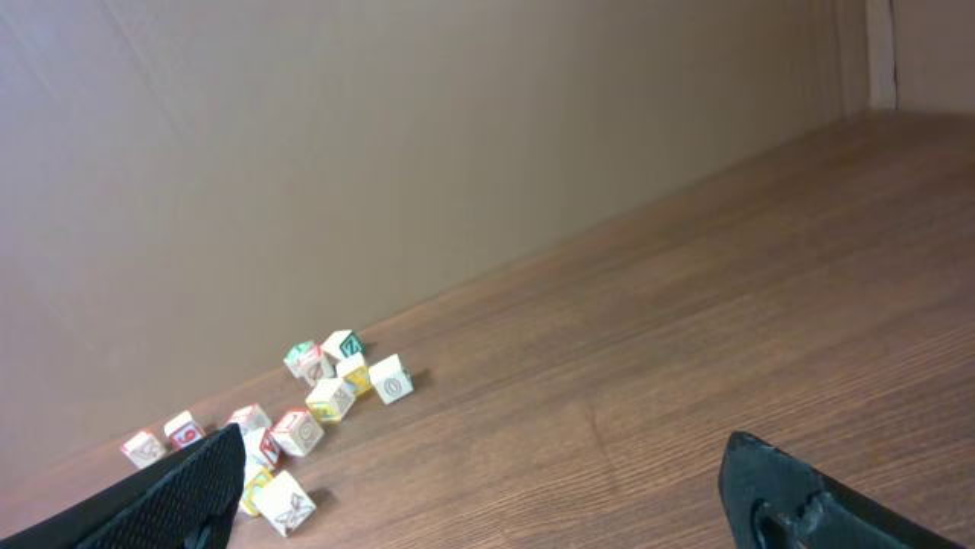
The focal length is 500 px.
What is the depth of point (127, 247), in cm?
58.3
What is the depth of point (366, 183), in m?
0.584
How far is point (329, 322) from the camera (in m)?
0.647
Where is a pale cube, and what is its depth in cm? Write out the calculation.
Position in the image: (296, 433)
Opposite edges: (281, 448), (313, 417)
Size in pixels = √((313 − 281)² + (448 − 417)²) = 45 px
Actual size ≈ 3.8 cm
Depth = focal length × actual size ÷ size in pixels = 500 × 3.8 ÷ 45 = 42.2 cm
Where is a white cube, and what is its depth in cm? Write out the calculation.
Position in the image: (390, 378)
Opposite edges: (380, 361), (401, 397)
Size in pixels = √((401 − 380)² + (397 − 361)²) = 42 px
Actual size ≈ 3.9 cm
Depth = focal length × actual size ÷ size in pixels = 500 × 3.9 ÷ 42 = 46.4 cm
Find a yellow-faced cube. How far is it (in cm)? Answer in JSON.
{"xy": [354, 368], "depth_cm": 49.6}
